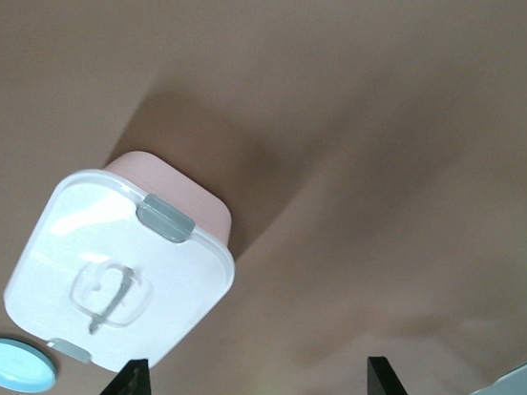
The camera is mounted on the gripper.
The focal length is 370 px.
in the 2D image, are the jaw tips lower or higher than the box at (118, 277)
Lower.

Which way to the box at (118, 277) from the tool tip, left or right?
Left.

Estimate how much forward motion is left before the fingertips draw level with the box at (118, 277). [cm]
32.1 cm.

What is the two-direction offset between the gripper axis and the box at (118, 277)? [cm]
20.2 cm left; 3.9 cm down.

